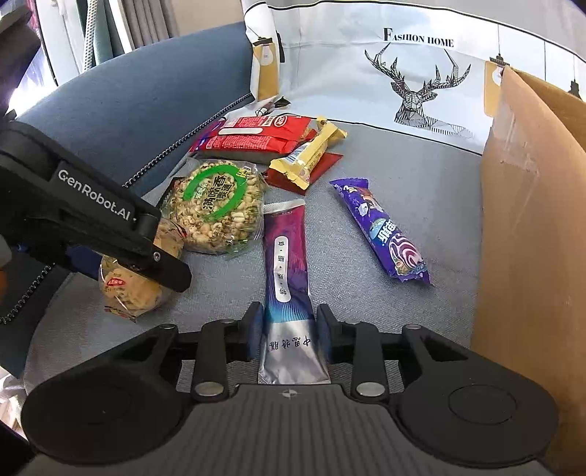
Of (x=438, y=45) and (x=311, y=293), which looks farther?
(x=438, y=45)

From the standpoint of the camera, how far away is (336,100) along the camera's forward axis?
16.22 inches

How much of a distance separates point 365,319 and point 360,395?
11.4cm

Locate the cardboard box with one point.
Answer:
(527, 227)

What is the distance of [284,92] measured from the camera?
1.497ft

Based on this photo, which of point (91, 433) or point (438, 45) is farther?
point (438, 45)

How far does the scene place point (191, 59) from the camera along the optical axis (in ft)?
0.933

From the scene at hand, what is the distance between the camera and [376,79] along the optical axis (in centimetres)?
38.7

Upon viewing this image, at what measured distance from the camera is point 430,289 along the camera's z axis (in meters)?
0.173

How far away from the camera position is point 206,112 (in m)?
0.334

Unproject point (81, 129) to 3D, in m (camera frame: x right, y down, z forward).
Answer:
(-0.194, -0.108, 0.181)

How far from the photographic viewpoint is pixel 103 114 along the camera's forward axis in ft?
0.653

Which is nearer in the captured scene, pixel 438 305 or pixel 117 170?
pixel 438 305

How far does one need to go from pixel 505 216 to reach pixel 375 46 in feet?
1.312

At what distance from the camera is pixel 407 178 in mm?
258

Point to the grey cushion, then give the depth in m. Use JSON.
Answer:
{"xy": [421, 176], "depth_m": 0.258}

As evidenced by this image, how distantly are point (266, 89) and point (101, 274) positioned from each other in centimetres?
40.0

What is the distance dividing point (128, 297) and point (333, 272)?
0.449ft

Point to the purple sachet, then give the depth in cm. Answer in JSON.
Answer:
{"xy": [286, 256], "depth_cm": 19.0}

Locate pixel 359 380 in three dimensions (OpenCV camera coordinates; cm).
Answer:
(1.7, 3.3, 6.1)
